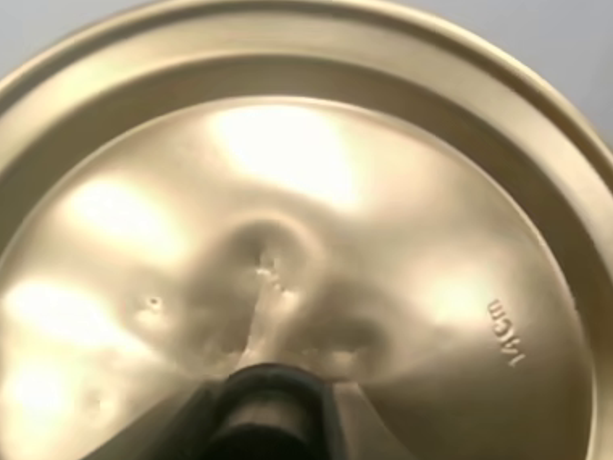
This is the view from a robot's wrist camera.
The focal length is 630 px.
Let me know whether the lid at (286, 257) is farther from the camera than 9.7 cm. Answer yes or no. Yes.
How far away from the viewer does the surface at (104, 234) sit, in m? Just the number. 0.153
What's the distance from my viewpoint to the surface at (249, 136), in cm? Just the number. 15.3
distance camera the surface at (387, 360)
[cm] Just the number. 14.7
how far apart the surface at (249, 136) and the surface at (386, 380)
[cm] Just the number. 6.7
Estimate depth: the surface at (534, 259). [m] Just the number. 0.148
